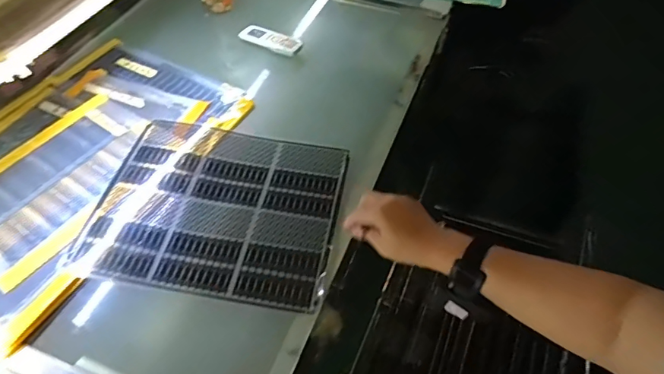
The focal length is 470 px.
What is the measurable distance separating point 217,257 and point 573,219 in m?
1.197

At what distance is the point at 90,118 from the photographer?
3.112 ft

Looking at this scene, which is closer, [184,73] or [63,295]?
[63,295]

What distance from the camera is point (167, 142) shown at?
0.915 metres

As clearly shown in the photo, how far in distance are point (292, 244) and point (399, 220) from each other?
0.274m

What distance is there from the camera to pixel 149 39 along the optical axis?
134.2cm

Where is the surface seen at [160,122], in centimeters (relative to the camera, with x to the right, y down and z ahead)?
(-34.5, -13.1, 94.4)

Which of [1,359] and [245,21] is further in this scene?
[245,21]

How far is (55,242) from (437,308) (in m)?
0.701

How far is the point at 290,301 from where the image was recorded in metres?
0.727

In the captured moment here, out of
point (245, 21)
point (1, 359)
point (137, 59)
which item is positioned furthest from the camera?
point (245, 21)

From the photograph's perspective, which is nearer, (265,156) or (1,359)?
(1,359)

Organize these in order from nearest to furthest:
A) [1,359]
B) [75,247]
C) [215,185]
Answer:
[1,359] < [75,247] < [215,185]

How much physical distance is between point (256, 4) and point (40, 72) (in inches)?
23.98

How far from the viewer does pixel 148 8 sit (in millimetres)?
1292

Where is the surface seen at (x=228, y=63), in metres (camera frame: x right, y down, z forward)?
(-0.297, -0.353, 1.342)

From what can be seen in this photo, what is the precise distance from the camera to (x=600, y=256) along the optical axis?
147.6 centimetres

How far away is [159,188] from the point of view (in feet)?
2.782

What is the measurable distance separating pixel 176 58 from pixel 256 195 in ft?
2.364

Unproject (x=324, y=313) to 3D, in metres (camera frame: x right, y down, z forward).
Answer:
(-0.012, 0.202, 0.747)

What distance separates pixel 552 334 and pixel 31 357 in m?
0.675

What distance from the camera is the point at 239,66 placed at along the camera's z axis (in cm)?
133.7

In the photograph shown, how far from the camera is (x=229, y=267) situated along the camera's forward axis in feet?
2.498
